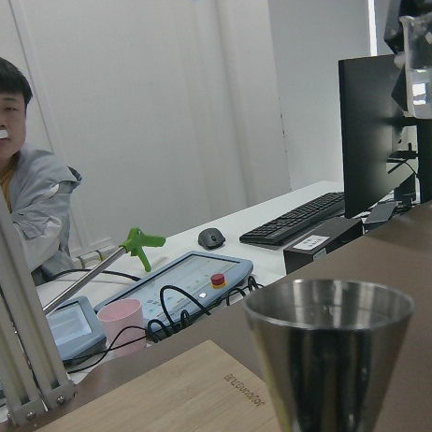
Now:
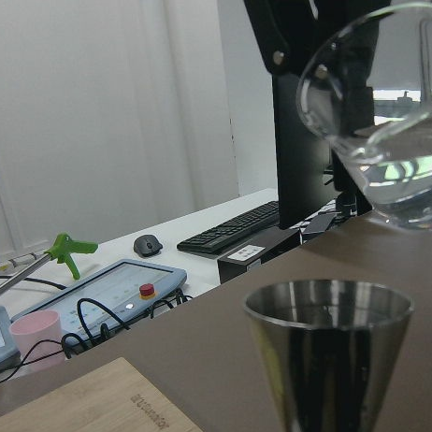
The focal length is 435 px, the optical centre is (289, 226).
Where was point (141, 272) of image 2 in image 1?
[209, 263]
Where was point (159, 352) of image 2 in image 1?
[242, 335]
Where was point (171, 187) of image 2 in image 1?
[224, 184]
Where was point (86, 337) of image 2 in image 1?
[168, 323]
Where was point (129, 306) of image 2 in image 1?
[202, 295]
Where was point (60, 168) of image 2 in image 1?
[120, 169]
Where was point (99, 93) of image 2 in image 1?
[154, 95]
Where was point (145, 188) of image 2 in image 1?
[199, 185]
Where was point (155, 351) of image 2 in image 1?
[238, 335]
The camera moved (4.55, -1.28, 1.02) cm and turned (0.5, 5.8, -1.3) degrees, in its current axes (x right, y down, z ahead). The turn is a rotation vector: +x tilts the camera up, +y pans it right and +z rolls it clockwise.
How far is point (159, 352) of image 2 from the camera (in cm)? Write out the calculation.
In image 1: (242, 335)
Lens distortion: small
Without the rotation = (242, 335) rotated by (-0.5, -5.8, 1.3) degrees = (194, 339)
Parallax in x = 194 - 159 = 35 px
Pixels from centre = 194 - 289 = -95 px
Depth = (focal length · move right - pixels from centre · move ahead) / parallax = (435 · 4.55 - (-95) · 1.02) / 35 = (1979.25 - (-96.9)) / 35 = 2076.15 / 35 = 59.3 cm
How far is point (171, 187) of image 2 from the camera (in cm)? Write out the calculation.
In image 1: (224, 184)
Lens distortion: small
Without the rotation = (224, 184) rotated by (-0.5, -5.8, 1.3) degrees = (179, 185)
Parallax in x = 179 - 171 = 8 px, too small to triangulate
Depth by eye ≈ 257.2 cm
